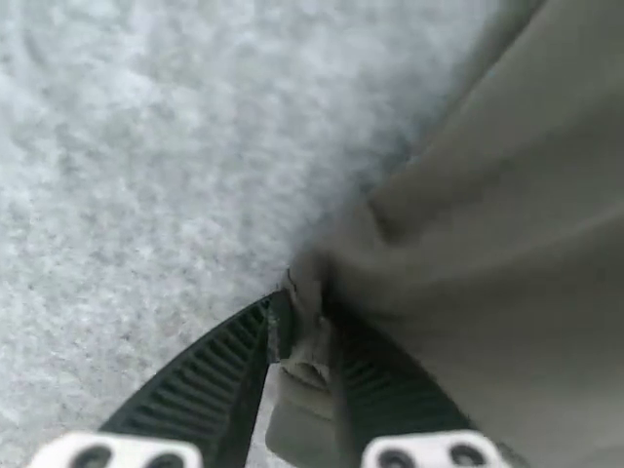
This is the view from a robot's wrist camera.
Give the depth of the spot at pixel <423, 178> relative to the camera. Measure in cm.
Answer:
10.0 centimetres.
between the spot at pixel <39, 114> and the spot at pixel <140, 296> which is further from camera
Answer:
The spot at pixel <140, 296>.
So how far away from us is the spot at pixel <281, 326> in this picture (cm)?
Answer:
11.9 centimetres.
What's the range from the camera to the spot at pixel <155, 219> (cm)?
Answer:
12.1 centimetres.
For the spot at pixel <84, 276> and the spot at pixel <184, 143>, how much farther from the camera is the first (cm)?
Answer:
2.7 centimetres.
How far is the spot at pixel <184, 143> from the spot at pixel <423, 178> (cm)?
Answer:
5.8 centimetres.
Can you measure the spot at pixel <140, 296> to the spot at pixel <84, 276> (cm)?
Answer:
1.8 centimetres.
